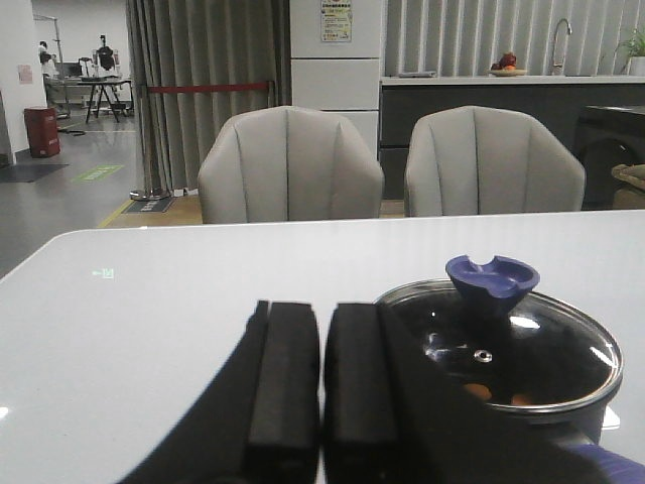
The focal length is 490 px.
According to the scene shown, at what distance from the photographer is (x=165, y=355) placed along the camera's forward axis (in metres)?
0.490

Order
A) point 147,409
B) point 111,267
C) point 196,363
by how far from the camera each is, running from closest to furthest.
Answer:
point 147,409 → point 196,363 → point 111,267

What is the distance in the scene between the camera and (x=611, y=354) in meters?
0.331

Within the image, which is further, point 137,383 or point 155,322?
point 155,322

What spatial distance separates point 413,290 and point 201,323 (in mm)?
253

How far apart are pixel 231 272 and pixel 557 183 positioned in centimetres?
100.0

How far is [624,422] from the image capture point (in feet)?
1.306

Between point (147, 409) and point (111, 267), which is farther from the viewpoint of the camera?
point (111, 267)

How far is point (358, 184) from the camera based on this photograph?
51.59 inches

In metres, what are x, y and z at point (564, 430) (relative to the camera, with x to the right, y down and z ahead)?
(0.133, 0.116, 0.274)

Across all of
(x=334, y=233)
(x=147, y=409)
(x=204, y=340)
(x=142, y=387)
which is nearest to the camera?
(x=147, y=409)

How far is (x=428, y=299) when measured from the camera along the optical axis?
42.1 centimetres

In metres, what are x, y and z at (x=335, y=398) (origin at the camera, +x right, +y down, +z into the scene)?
(0.002, 0.032, 0.088)

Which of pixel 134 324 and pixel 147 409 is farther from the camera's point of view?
pixel 134 324

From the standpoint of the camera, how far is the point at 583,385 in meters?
0.297

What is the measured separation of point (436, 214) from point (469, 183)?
5.73 inches

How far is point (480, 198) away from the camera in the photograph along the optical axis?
1412mm

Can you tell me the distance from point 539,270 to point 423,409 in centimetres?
68.1

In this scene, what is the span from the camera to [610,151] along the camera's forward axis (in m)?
2.113

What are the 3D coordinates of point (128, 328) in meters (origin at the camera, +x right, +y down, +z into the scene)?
(-0.212, 0.118, 0.540)

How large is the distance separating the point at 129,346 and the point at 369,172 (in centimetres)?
88.6

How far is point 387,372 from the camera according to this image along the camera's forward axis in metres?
0.094

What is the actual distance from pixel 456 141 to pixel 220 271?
0.915 metres
